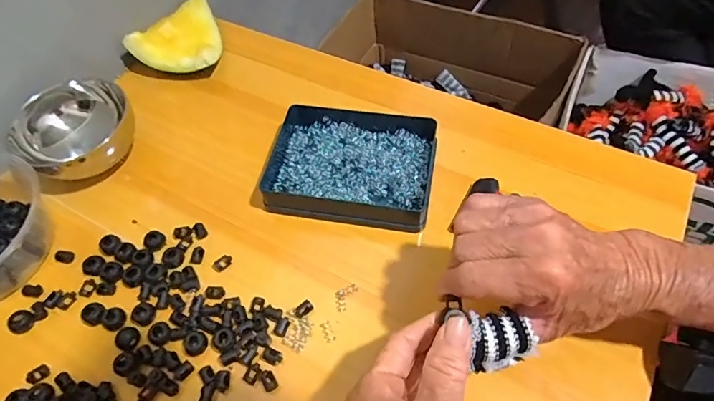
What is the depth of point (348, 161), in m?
0.415
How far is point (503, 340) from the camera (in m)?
0.260
